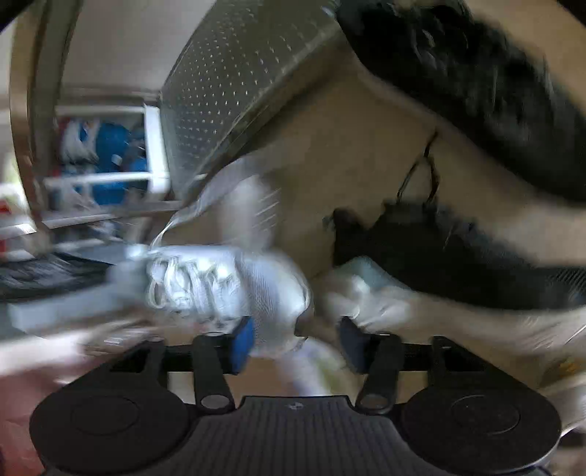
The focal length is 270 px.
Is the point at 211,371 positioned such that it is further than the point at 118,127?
No

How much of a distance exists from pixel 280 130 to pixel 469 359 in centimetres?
35.0

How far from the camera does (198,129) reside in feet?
1.283

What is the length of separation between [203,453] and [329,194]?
29.8cm

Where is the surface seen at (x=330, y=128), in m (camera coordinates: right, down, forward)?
(0.037, -0.151, 0.293)

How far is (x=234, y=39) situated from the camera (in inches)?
11.71

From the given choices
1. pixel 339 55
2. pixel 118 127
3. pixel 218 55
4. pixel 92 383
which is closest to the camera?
pixel 92 383

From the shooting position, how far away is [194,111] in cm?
39.4

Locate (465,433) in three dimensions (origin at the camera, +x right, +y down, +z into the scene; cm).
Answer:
(3.6, 3.8, 4.0)

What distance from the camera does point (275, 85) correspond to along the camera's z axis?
271mm

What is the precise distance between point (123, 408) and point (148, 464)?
1.9 cm

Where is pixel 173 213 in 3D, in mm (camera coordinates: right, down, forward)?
(-227, -77, 447)

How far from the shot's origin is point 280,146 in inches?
13.72

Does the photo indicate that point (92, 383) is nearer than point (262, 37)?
Yes

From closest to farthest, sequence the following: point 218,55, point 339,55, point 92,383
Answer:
point 92,383 → point 339,55 → point 218,55

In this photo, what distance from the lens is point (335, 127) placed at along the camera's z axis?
0.289 meters

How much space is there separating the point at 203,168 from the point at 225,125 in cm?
8.6

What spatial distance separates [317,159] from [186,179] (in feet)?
0.843

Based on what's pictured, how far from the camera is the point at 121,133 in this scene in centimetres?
45.3

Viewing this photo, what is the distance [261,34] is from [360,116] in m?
0.183

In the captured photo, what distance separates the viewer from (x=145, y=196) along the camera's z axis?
46.3 cm

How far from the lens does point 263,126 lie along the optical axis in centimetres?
33.9
